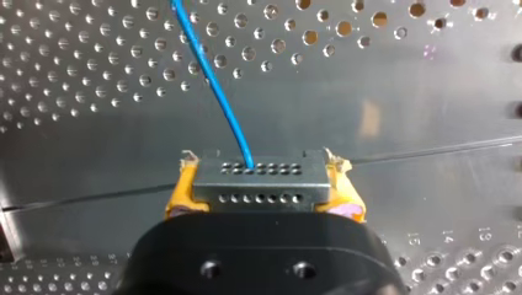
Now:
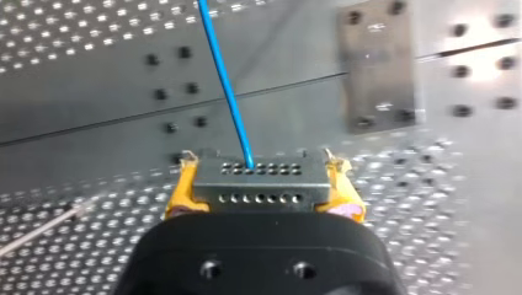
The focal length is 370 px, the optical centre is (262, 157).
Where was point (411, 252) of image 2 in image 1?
out of view
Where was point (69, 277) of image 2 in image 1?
out of view
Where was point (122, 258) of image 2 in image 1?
out of view
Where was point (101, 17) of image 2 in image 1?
out of view
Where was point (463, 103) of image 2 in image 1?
out of view
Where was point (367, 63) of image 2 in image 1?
out of view
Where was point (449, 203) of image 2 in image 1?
out of view
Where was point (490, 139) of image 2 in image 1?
out of view
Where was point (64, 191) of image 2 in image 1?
hidden
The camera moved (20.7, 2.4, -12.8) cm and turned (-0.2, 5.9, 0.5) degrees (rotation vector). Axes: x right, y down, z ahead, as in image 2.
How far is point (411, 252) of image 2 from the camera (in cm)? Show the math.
Match in image 1: out of view, so can't triangulate
Depth by eye ≈ 34.7 cm
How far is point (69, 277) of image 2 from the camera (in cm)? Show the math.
Match in image 1: out of view, so can't triangulate
Depth by eye ≈ 43.7 cm
